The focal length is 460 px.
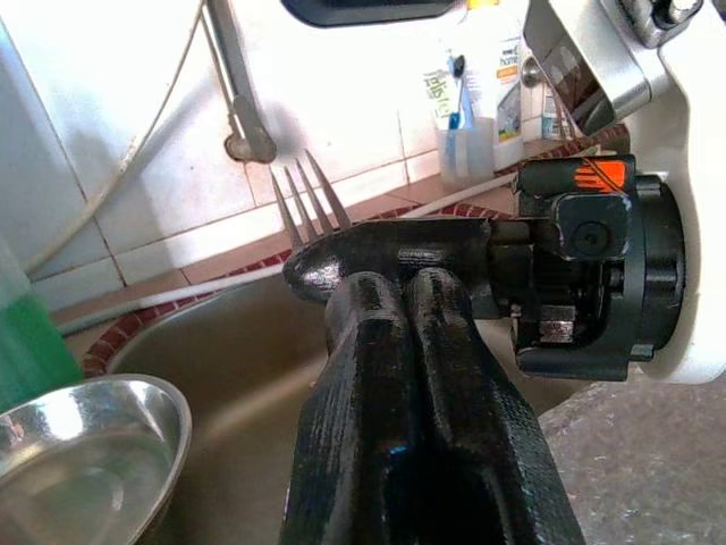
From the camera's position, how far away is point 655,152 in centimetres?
11.3

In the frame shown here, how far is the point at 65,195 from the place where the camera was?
42.6 centimetres

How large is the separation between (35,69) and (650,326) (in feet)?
1.612

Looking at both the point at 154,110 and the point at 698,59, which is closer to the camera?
the point at 698,59

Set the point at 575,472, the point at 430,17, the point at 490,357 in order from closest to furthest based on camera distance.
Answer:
the point at 490,357 → the point at 575,472 → the point at 430,17

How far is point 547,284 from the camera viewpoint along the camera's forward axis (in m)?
0.116

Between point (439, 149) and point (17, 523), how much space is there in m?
0.520

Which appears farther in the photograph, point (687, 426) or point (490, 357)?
point (687, 426)

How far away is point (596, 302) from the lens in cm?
11.3

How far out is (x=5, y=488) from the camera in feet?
0.801

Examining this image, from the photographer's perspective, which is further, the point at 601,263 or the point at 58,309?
the point at 58,309

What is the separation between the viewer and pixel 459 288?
0.102m

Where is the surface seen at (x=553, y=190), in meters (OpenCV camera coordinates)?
(0.048, -0.021, 0.116)

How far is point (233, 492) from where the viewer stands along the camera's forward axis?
39.6 centimetres

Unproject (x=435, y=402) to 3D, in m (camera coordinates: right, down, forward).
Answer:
(0.009, 0.018, 0.063)

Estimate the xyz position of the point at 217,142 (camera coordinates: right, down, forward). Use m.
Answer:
(-0.161, -0.141, 0.488)

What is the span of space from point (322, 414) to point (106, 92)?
46.9 cm

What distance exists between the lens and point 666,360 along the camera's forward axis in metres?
0.112

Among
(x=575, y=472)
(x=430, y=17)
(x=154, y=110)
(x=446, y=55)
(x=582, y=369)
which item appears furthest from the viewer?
(x=430, y=17)

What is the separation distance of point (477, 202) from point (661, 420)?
37.0cm

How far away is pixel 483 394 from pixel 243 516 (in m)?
0.381

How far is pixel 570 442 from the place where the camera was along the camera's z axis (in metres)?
0.197

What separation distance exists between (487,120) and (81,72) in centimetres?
44.0
